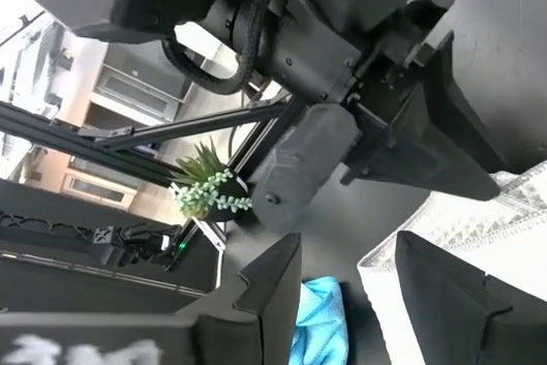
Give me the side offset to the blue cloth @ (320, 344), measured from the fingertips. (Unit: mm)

Left by 8 millimetres.

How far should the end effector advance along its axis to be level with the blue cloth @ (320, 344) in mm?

~107 millimetres.

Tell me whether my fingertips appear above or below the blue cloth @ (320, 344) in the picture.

Above.

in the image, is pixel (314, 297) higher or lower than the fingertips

Lower.

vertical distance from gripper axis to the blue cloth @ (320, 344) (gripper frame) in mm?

Down by 153 millimetres.

